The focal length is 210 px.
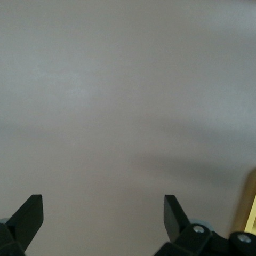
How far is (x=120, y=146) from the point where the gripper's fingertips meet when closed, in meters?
0.323

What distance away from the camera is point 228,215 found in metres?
0.500

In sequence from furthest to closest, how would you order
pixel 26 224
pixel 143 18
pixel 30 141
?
1. pixel 30 141
2. pixel 143 18
3. pixel 26 224

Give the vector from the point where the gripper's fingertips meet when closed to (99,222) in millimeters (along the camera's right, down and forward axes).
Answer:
(-52, 170, 342)

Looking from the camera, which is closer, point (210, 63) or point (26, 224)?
point (26, 224)

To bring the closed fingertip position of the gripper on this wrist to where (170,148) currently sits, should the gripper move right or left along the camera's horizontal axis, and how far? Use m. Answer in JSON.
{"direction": "right", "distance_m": 0.116}

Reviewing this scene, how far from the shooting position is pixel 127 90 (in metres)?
0.471

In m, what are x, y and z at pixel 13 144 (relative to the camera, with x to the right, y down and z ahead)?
(-0.280, 0.041, 0.488)

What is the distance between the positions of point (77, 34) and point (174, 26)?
0.213 metres

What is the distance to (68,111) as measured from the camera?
1.566 feet

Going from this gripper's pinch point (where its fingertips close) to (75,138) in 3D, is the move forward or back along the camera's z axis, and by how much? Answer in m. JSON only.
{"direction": "forward", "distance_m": 0.321}

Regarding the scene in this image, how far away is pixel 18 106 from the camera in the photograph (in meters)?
0.478

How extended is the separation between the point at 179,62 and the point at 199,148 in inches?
7.80

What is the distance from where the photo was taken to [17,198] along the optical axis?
1.651 ft

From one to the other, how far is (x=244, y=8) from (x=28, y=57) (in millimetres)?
483

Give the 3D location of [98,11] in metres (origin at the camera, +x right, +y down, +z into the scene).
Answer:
(-0.065, -0.255, 0.452)

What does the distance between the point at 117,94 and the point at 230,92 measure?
0.251 metres

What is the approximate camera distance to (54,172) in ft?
1.620

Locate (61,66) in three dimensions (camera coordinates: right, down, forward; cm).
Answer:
(-15.1, -14.0, 46.7)

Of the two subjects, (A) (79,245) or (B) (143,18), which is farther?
(A) (79,245)

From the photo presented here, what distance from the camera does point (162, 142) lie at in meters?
0.483

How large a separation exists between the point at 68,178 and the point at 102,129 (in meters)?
0.147

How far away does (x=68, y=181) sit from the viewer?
49.6cm

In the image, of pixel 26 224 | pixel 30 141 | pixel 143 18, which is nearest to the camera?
pixel 26 224

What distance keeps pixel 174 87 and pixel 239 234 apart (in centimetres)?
39.7

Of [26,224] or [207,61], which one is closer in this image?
[26,224]

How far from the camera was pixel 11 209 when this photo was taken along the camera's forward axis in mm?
506
